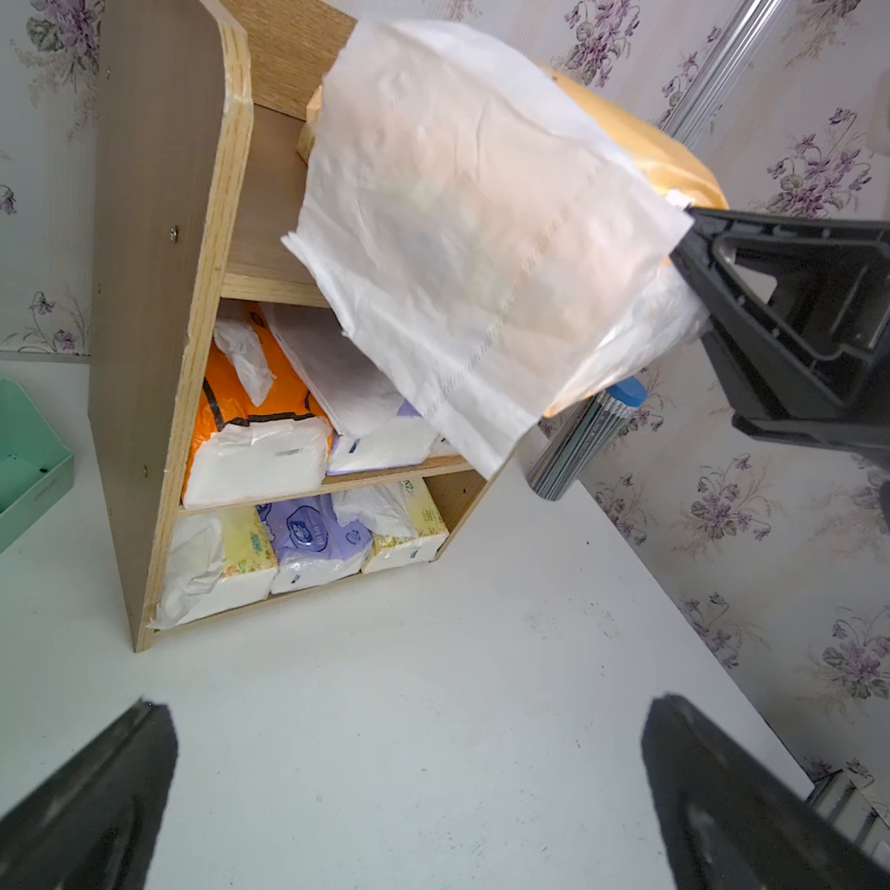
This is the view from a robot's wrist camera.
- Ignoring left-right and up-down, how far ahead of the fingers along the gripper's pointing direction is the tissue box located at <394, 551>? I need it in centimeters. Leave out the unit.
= 34.0
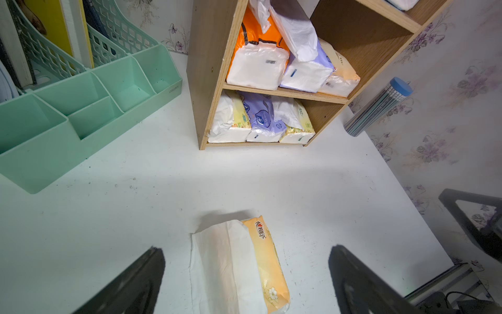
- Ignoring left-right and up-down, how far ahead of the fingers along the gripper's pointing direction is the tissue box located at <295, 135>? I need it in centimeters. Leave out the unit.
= 36.3
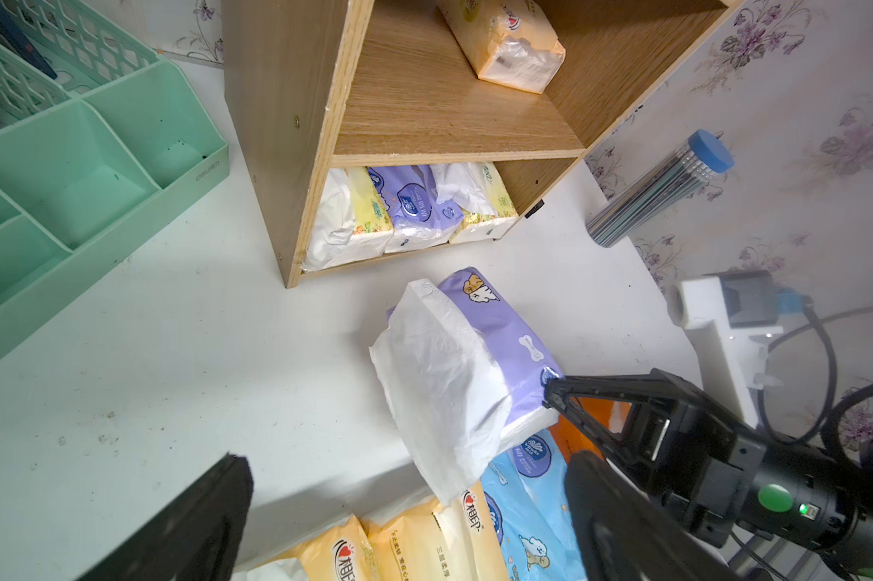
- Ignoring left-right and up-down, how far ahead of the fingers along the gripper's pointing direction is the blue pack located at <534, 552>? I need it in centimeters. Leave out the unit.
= 9.2
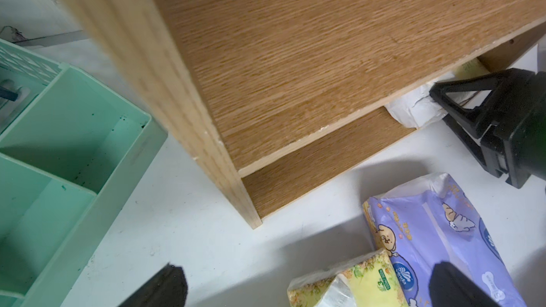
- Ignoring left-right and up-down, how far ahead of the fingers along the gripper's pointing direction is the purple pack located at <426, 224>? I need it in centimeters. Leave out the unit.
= 11.4
